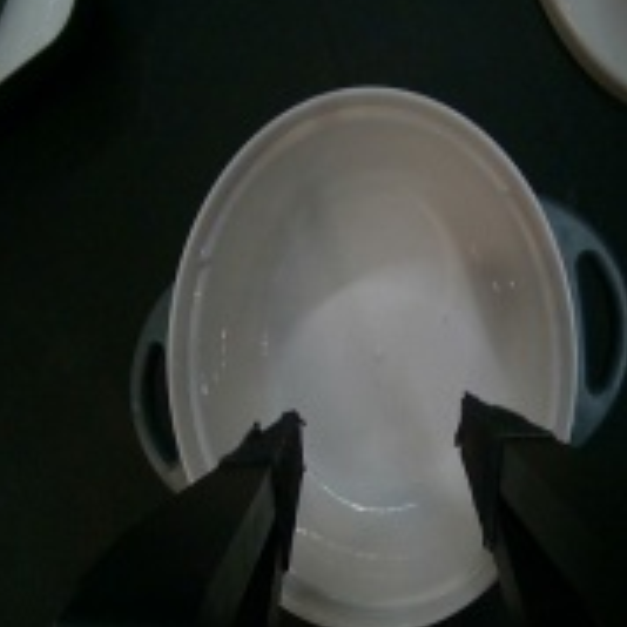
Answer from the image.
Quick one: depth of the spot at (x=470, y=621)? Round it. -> approximately 0.20 m
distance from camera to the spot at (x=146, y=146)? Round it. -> approximately 0.22 m
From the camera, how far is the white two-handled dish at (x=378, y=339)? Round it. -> approximately 0.20 m
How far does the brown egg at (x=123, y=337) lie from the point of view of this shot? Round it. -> no brown egg in view
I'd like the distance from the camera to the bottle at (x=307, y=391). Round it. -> no bottle visible
